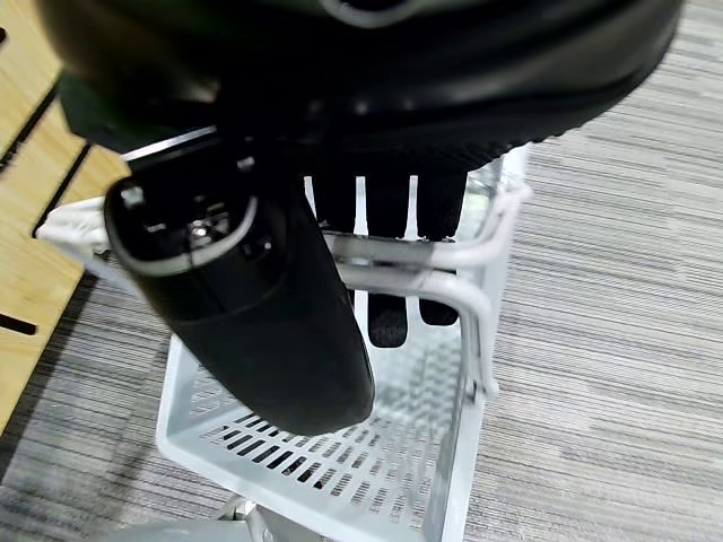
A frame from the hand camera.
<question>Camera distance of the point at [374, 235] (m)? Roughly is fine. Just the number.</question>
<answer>0.10</answer>
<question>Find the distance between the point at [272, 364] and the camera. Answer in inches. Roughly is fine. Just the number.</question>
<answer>3</answer>
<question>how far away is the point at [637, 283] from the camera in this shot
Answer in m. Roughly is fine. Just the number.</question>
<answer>0.71</answer>
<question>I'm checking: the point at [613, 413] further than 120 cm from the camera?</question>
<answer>no</answer>
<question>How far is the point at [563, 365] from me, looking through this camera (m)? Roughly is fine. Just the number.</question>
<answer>0.64</answer>
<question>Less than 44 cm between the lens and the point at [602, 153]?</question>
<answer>no</answer>
